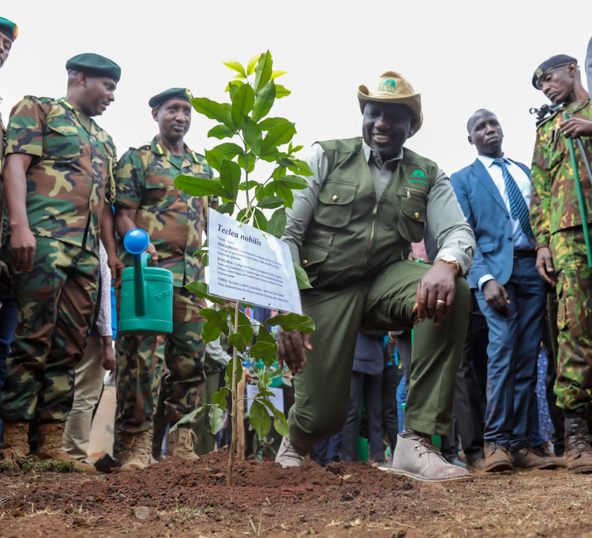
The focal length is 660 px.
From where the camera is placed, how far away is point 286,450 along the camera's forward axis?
3.09m

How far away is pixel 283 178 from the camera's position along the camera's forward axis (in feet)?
7.86

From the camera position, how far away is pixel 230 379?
7.63 ft

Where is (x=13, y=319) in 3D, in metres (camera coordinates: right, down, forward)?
(-1.66, 0.30, 3.85)

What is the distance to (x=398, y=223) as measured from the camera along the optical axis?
3137 millimetres

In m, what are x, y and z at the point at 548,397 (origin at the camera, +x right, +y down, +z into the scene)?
(1.67, 0.85, 4.36)

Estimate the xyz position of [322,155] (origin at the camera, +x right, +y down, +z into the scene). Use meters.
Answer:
(0.13, -0.56, 3.22)

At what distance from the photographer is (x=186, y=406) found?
409cm

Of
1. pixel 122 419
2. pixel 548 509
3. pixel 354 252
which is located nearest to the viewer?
pixel 548 509

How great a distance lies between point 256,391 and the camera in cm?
484

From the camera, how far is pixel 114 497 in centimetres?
201

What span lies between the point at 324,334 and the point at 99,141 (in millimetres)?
1831

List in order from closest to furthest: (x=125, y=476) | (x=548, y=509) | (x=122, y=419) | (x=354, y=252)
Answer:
(x=548, y=509) < (x=125, y=476) < (x=354, y=252) < (x=122, y=419)

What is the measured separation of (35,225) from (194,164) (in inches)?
53.7

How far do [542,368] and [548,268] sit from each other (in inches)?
108

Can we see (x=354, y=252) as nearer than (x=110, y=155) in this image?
Yes

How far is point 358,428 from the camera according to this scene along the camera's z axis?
534 centimetres

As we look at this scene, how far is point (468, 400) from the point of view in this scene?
4.09m

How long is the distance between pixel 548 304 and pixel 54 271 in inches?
109

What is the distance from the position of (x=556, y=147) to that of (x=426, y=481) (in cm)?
217

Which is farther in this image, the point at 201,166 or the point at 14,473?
the point at 201,166

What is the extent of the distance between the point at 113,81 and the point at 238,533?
3.11 meters

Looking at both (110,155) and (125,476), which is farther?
(110,155)
